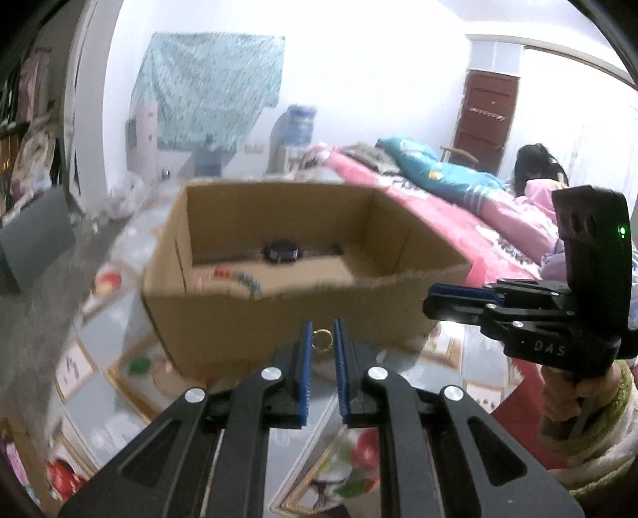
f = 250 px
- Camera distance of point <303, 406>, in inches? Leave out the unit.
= 2.8
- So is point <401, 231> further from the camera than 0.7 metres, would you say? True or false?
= false
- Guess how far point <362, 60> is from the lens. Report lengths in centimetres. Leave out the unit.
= 166.3
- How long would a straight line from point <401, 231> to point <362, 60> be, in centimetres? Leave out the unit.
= 235.3
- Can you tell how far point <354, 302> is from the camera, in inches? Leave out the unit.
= 7.4
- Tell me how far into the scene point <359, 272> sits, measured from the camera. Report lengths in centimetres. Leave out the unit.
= 37.8
